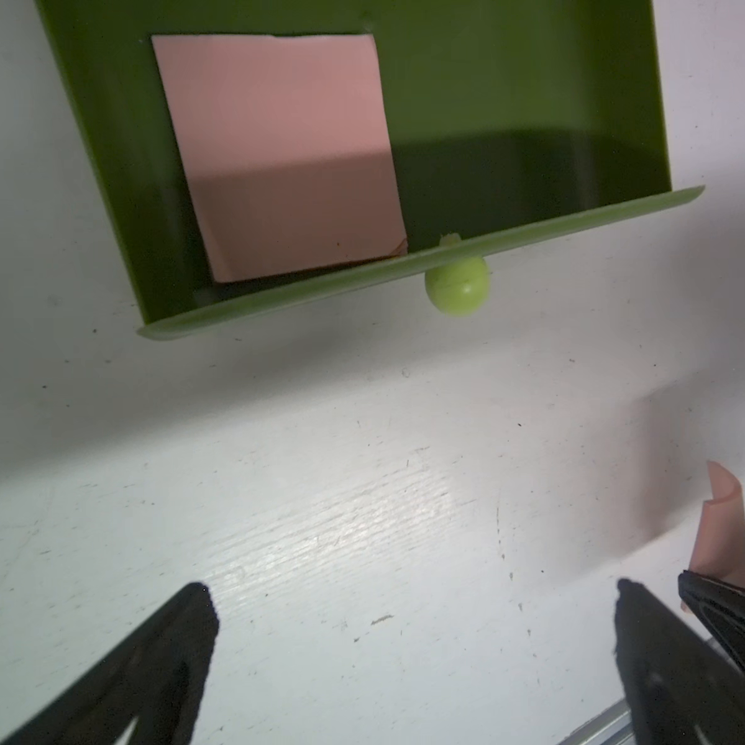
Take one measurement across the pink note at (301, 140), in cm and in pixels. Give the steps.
Physical span ≈ 7.8 cm
Edges: (182, 160), (385, 127)
Span in the image = √((385 - 182)² + (160 - 127)²) = 206 px
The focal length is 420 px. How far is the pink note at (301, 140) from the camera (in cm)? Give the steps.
Depth = focal length × physical span / span in the image = 420 × 7.8 / 206 = 15.9 cm
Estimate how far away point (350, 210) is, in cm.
17.1
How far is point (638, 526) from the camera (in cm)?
25.3
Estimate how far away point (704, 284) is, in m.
0.258
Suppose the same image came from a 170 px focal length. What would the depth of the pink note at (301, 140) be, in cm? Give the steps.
Depth = focal length × physical span / span in the image = 170 × 7.8 / 206 = 6.4 cm
